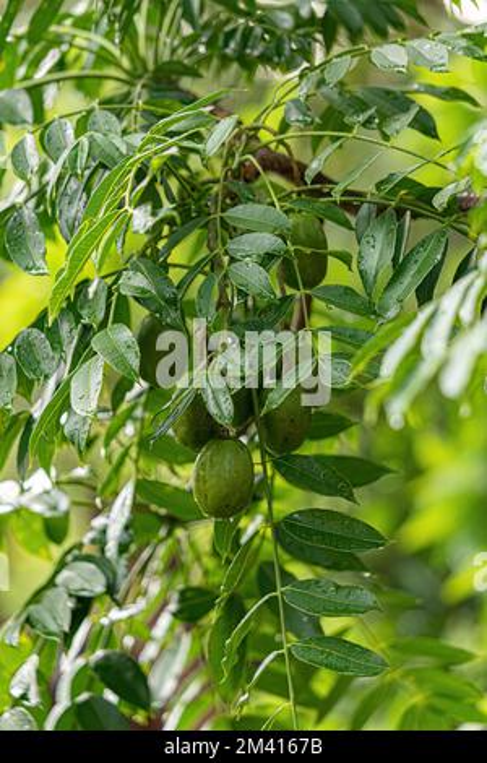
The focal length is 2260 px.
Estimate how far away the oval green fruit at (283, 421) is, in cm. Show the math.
Edges: (265, 444), (309, 407)
Actual size ~ 4.1 cm
Size in the image = sqrt((309 - 265)**2 + (444 - 407)**2) = 57 px
Depth = focal length * actual size / size in the image = 2260 * 4.1 / 57 = 162.6 cm
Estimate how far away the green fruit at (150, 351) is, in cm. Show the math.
Edges: (151, 315), (149, 384)
Actual size ~ 5.3 cm
Size in the image = sqrt((151 - 149)**2 + (384 - 315)**2) = 69 px
Depth = focal length * actual size / size in the image = 2260 * 5.3 / 69 = 173.6 cm
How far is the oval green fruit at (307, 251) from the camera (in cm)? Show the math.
Edges: (310, 214), (306, 289)
Actual size ~ 5.7 cm
Size in the image = sqrt((310 - 306)**2 + (289 - 214)**2) = 75 px
Depth = focal length * actual size / size in the image = 2260 * 5.7 / 75 = 171.8 cm
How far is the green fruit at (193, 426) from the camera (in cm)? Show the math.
Edges: (176, 439), (209, 413)
Actual size ~ 3.0 cm
Size in the image = sqrt((209 - 176)**2 + (439 - 413)**2) = 42 px
Depth = focal length * actual size / size in the image = 2260 * 3.0 / 42 = 161.4 cm
